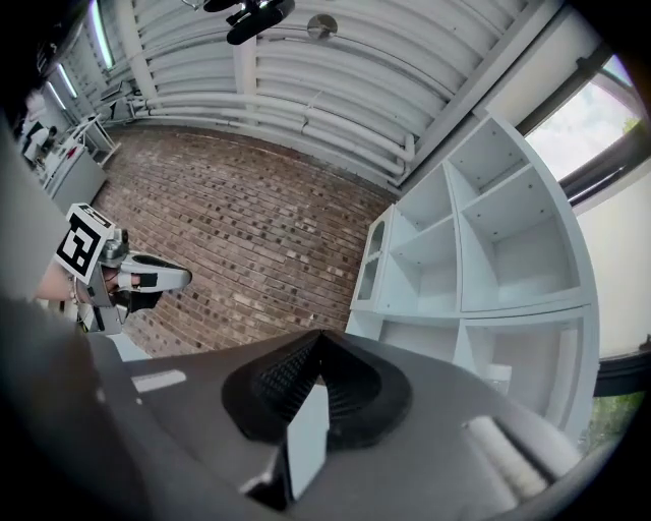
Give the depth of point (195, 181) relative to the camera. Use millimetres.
~1020 mm

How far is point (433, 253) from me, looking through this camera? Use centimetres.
~61.8 cm

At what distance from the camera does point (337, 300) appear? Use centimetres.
~102.6 cm

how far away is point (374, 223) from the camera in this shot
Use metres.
~1.029 m

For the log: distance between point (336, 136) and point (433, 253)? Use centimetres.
~116.0 cm

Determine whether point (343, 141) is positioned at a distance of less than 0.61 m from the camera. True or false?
False

